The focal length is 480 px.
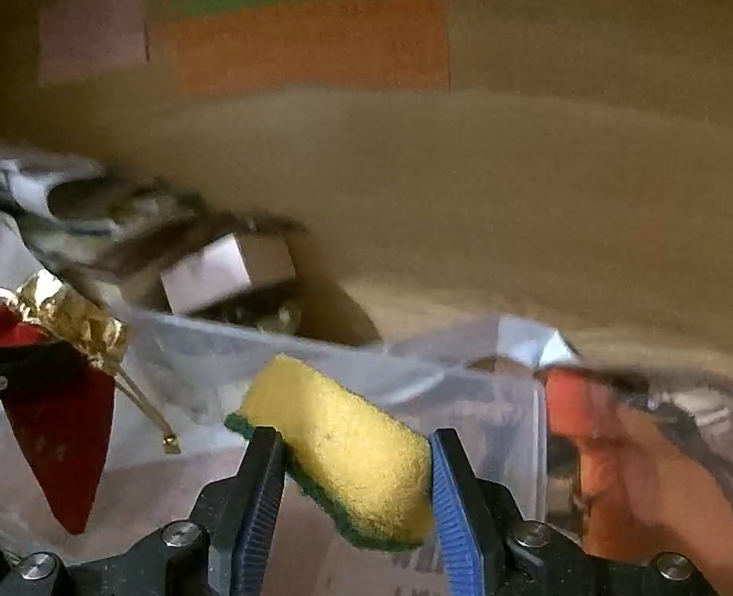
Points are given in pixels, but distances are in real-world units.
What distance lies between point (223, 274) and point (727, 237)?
0.34 meters

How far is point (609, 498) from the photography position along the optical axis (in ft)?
0.78

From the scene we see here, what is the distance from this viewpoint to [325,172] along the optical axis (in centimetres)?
33.6

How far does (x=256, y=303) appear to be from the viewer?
338 mm

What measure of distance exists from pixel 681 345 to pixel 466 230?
0.18 meters

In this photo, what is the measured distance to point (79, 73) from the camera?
0.35m

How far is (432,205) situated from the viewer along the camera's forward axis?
1.060 ft

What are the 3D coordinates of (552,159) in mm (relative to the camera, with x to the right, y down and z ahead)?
(118, -89, 283)

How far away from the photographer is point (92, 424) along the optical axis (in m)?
0.16

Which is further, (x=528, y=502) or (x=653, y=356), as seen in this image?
(x=653, y=356)

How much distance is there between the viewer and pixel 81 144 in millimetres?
389

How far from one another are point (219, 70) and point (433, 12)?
162mm

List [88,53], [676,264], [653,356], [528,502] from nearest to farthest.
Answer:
[528,502]
[676,264]
[653,356]
[88,53]

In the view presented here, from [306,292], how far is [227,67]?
18.7 centimetres

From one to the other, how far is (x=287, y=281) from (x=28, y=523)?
0.810 feet

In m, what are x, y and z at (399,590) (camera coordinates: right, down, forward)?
(0.017, 0.138, 0.199)

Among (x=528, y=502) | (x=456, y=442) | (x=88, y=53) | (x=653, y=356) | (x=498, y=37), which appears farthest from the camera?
(x=88, y=53)

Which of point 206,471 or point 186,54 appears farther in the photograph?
point 186,54

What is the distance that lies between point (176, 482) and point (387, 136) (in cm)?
25.6

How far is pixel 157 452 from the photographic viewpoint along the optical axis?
27.1 centimetres

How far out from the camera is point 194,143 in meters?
0.36

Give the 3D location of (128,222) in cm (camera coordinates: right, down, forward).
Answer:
(-16.4, -5.4, 30.4)

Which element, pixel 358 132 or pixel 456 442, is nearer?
pixel 456 442
